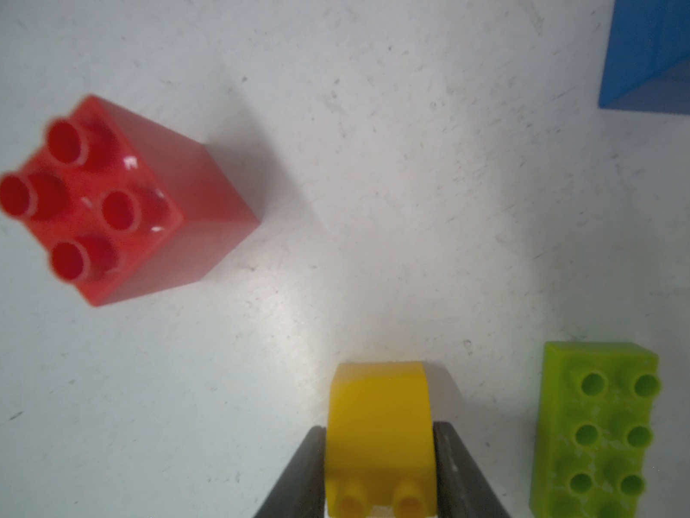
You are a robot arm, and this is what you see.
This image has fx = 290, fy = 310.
Operator: From which side of the photo should a sideways-moving cover start so that the blue Lego brick at pixel (681, 45) stays visible longer than the yellow brick at pixel (379, 465), right or left?
Robot: left
Operator: If this photo were printed on clear film and viewed from the back, would the yellow brick at pixel (379, 465) be on the left or right of the blue Lego brick at pixel (681, 45)?
Robot: right
